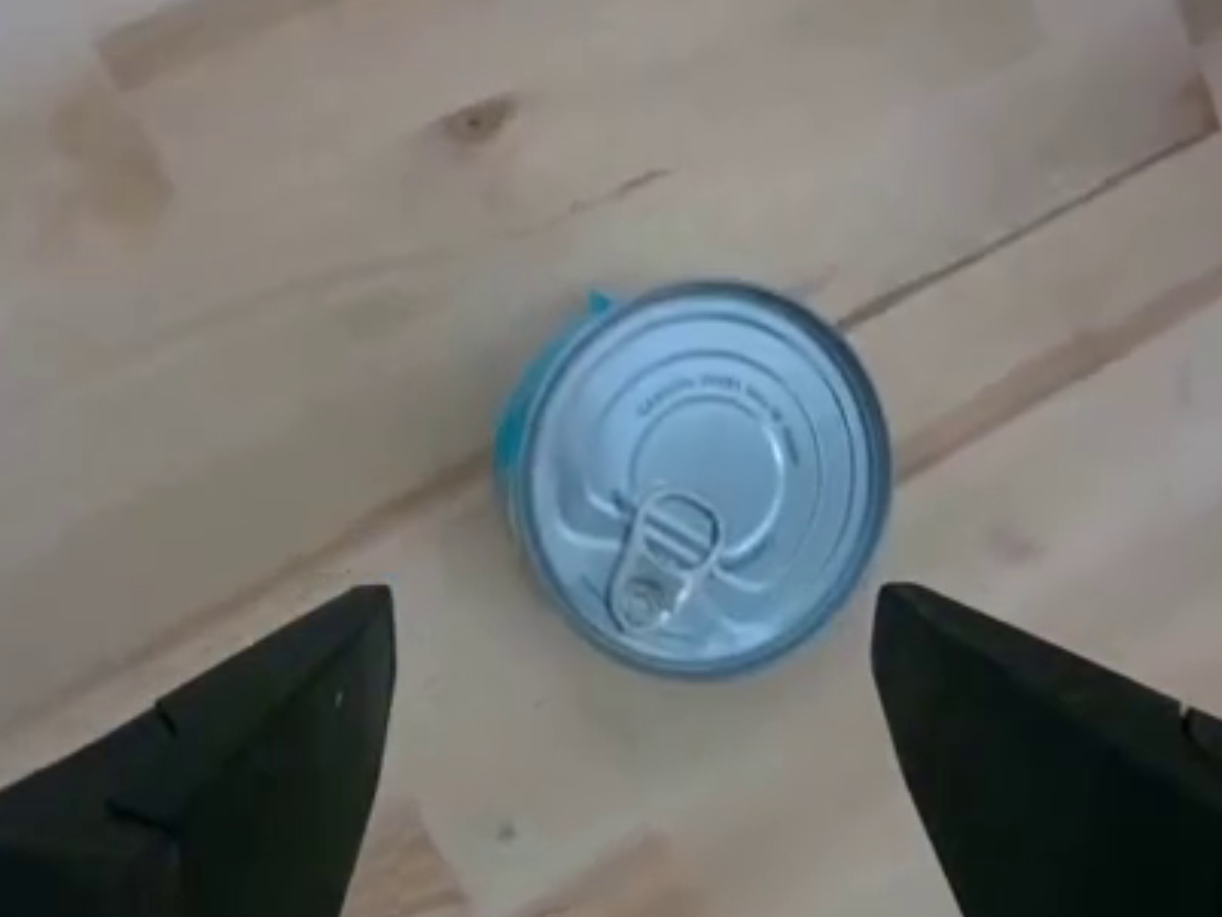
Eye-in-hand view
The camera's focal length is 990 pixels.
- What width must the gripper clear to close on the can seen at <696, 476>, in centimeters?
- about 8.6 centimeters
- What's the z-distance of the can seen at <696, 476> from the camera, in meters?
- about 0.212 meters
